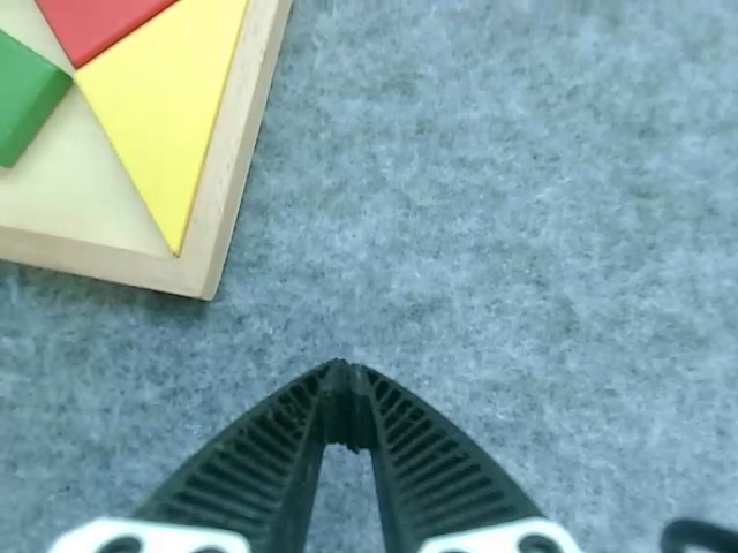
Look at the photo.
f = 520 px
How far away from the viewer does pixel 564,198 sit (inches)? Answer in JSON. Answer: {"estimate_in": 5.5}
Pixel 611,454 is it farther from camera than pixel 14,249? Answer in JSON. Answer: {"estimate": false}
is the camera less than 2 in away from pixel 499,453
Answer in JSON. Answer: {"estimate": false}
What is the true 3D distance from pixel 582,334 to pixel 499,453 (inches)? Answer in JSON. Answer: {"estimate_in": 1.5}
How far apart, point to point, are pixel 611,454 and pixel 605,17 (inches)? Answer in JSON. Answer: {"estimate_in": 4.7}
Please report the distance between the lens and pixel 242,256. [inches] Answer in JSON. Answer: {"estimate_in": 5.9}
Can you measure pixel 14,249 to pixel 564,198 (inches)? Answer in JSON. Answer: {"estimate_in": 6.2}
